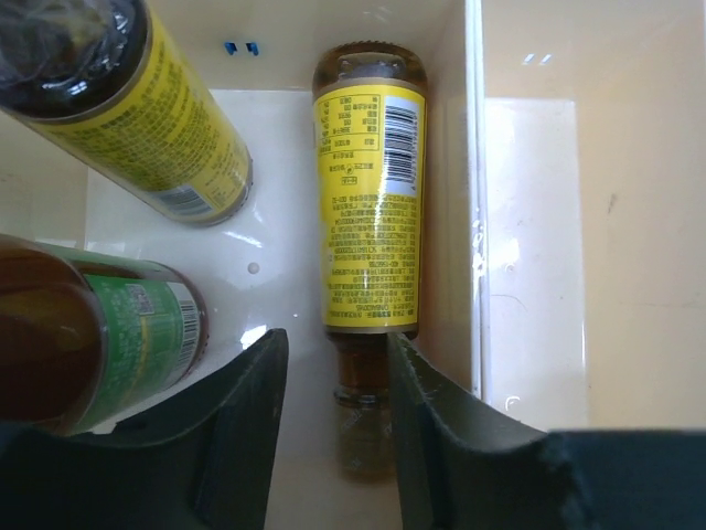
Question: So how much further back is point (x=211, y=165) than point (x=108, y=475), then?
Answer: Approximately 0.088 m

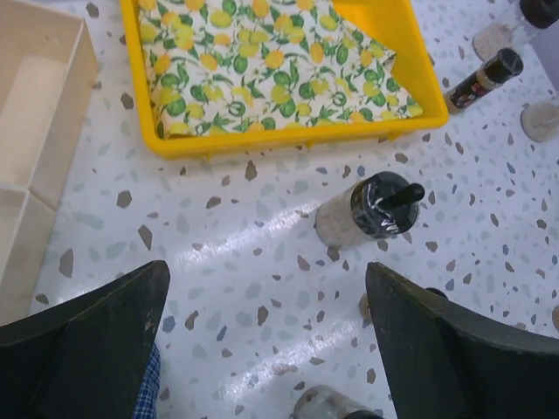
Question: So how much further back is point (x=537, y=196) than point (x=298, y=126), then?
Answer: Approximately 0.140 m

